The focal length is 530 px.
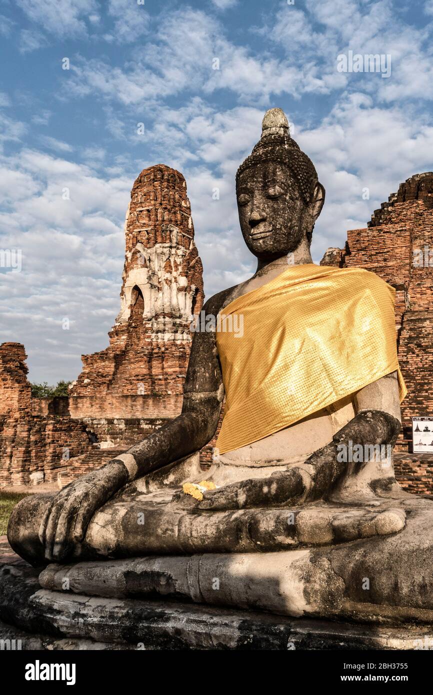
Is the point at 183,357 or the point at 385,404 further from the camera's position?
the point at 183,357

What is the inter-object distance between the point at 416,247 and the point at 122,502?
1714cm

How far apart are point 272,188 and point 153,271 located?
765 inches

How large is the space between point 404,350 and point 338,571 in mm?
8962

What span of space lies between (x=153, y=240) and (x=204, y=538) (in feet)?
68.2

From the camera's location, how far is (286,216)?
3.41 m

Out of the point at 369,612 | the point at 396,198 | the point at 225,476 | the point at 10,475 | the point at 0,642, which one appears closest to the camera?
the point at 369,612

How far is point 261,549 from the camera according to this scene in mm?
2363

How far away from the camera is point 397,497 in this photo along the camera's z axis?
2.80 meters

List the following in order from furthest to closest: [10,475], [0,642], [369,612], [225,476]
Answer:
[10,475], [225,476], [0,642], [369,612]

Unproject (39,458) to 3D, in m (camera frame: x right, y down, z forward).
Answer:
(-5.47, 3.44, 16.25)

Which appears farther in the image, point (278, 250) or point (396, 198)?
point (396, 198)

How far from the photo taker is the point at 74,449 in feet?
53.5

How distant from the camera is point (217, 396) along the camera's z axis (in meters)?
3.68

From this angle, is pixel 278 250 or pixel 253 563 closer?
pixel 253 563

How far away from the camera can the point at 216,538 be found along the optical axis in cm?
241

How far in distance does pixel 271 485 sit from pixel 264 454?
0.57m

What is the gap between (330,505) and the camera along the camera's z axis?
262 centimetres

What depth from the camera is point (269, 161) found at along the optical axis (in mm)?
3432

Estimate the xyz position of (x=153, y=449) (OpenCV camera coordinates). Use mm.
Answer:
(-386, 626, 3234)

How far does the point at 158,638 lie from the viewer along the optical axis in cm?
230

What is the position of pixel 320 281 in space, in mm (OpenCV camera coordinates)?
(648, -411, 3283)
